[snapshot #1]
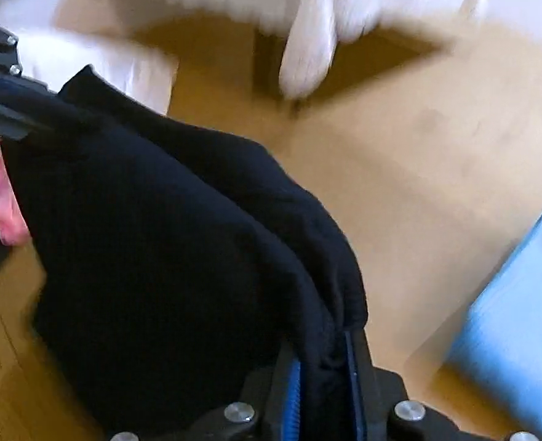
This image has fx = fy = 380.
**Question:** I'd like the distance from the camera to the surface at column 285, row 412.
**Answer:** 0.074 meters.

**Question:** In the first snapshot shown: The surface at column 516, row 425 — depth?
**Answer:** 0.221 meters.

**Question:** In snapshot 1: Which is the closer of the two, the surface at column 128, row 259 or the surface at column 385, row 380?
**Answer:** The surface at column 385, row 380.

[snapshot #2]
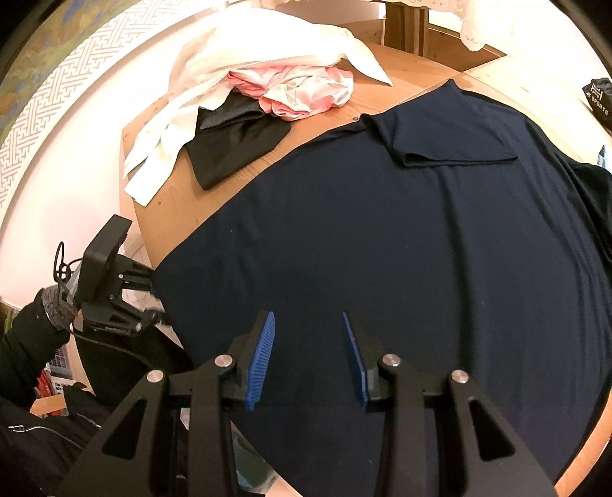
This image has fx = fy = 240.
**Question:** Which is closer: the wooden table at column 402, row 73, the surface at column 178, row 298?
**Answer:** The surface at column 178, row 298.

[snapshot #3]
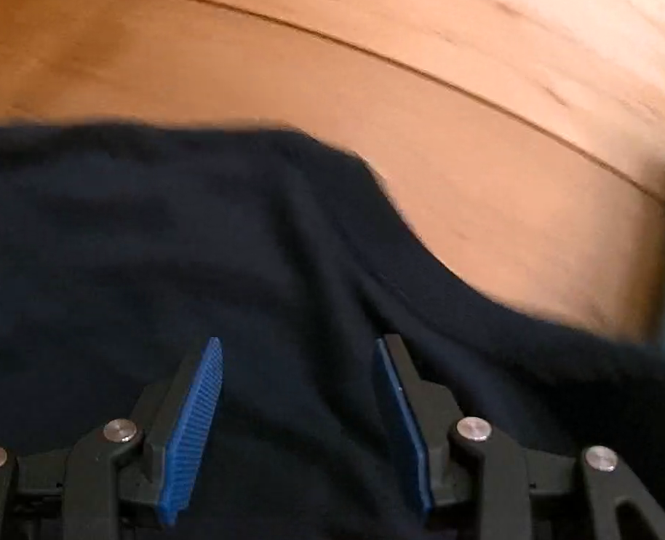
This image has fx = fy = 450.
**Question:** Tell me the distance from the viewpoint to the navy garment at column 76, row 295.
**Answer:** 0.176 meters.

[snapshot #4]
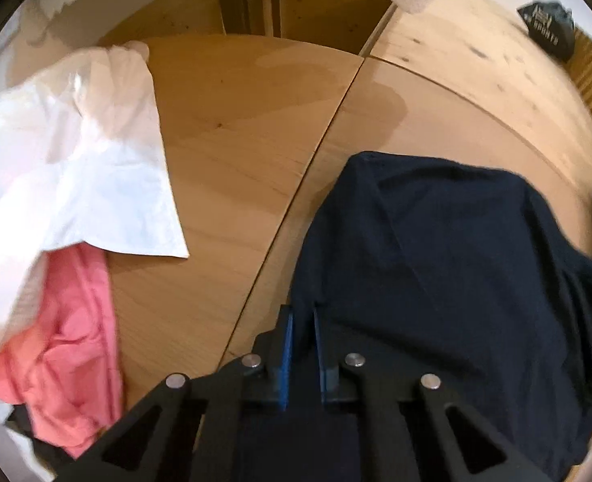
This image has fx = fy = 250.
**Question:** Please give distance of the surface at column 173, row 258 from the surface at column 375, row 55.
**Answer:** 0.260 meters.

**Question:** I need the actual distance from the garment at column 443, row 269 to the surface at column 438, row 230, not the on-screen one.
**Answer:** 0.025 meters.

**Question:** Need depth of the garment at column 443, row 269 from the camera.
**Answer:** 0.130 meters.

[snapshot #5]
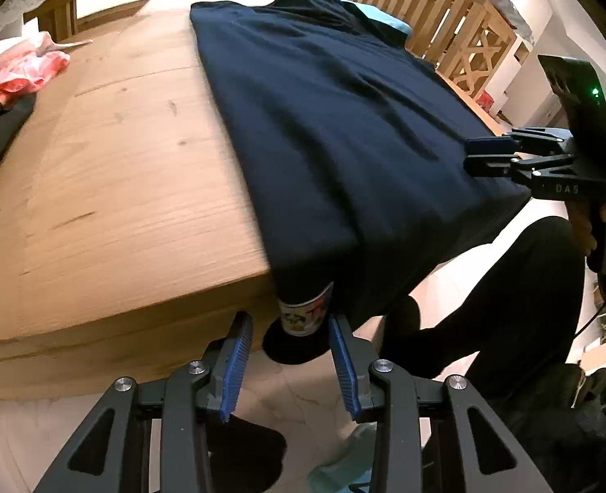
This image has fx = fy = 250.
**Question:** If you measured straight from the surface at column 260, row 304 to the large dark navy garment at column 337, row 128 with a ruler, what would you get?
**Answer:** 0.110 meters.

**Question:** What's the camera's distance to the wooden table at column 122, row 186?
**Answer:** 0.094 meters.

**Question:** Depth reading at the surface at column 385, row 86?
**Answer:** 0.213 meters.

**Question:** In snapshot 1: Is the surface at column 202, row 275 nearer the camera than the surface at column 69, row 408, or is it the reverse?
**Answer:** The surface at column 202, row 275.

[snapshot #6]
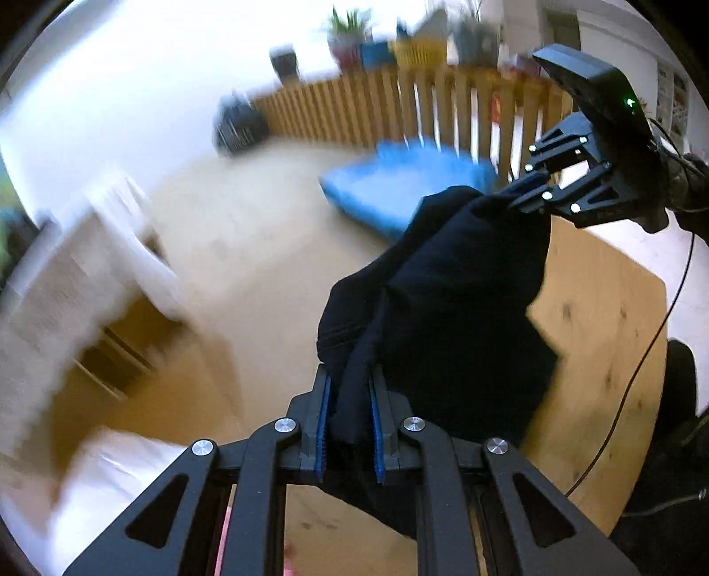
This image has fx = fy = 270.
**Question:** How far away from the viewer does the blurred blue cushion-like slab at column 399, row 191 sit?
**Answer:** 0.471 meters.

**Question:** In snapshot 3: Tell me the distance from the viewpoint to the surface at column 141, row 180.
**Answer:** 0.188 meters.

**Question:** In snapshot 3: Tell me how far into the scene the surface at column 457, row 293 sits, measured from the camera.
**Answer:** 0.183 meters.

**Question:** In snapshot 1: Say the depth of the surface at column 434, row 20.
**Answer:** 1.027 meters.

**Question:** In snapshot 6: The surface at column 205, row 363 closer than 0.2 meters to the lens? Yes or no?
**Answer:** No.

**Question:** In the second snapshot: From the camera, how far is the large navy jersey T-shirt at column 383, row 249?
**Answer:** 0.188 meters.

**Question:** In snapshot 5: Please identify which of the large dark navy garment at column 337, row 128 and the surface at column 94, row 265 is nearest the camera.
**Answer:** The surface at column 94, row 265.

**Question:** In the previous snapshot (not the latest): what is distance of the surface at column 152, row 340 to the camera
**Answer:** 0.102 meters.

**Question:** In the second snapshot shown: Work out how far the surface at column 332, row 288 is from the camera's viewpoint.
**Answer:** 0.182 meters.

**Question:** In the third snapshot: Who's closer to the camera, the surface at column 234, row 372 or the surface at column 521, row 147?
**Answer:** The surface at column 234, row 372.

